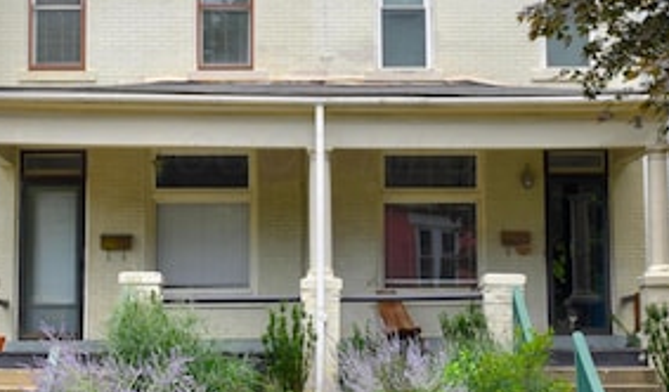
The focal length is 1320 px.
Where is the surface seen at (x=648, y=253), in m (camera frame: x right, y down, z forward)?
(3.44, 0.63, 14.47)

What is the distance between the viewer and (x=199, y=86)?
49.4 feet

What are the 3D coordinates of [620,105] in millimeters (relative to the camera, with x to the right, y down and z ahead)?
(3062, -976, 14120)

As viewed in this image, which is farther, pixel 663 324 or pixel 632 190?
pixel 632 190

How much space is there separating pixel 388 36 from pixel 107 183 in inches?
153

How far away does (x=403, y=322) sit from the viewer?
14771 millimetres

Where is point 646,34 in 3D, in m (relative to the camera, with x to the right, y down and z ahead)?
(2.61, -1.36, 11.02)

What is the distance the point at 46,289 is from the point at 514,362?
7.15m

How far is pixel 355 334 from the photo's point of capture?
12.7 meters

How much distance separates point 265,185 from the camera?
16.0m

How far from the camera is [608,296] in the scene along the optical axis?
52.7ft

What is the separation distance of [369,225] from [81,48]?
414 centimetres

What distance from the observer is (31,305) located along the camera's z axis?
15897mm

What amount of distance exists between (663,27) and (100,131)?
611 cm

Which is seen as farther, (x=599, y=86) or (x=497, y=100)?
(x=497, y=100)

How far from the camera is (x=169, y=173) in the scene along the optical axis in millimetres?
16003

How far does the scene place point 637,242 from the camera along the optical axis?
16035 mm

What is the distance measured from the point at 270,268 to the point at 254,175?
1.13 meters

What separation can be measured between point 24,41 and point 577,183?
6.98m

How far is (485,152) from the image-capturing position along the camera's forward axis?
16066 mm

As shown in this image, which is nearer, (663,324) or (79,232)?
(663,324)
